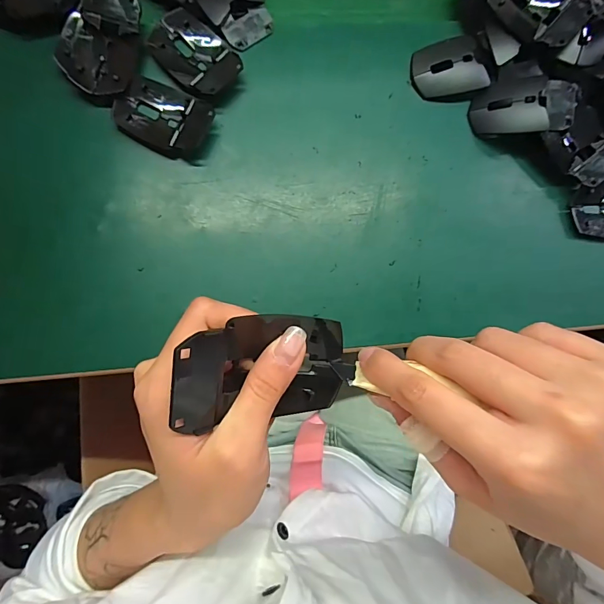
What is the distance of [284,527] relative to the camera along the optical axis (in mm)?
305

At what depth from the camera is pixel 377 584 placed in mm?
263

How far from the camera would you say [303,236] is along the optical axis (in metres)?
0.340

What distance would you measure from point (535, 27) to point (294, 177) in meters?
0.252

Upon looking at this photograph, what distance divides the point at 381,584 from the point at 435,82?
40.5 cm

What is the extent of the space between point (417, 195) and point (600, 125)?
0.589ft

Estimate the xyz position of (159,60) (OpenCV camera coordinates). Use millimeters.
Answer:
(-122, -207, 335)

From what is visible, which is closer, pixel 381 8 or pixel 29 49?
pixel 29 49

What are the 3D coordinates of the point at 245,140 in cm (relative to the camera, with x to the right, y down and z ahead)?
(-4.9, -14.0, 34.1)

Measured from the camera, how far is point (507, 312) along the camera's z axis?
1.127 ft

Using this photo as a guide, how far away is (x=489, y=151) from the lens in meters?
0.361

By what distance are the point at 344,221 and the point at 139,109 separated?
0.199m

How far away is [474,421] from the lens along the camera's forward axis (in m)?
0.140

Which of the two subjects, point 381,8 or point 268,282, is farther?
point 381,8

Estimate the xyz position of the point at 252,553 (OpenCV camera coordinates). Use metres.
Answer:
(-0.034, 0.174, 0.271)

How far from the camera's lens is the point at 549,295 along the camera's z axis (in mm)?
351

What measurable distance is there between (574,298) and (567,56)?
0.715 feet

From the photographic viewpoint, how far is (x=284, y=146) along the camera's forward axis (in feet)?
1.135

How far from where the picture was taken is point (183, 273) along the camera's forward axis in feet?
1.081

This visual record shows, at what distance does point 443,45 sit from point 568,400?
0.352m
